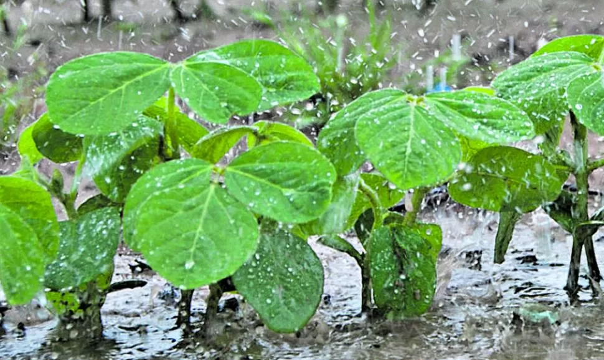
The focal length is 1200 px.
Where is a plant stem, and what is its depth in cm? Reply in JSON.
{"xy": [581, 212], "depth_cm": 56.5}
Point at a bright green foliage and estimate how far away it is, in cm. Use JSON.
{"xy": [188, 225], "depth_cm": 45.7}
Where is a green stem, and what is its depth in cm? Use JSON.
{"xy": [415, 206], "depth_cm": 54.8}
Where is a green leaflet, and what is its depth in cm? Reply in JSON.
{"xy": [267, 70], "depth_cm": 51.2}
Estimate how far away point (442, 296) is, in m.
0.585
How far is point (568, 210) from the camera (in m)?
0.571
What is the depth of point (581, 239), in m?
0.568
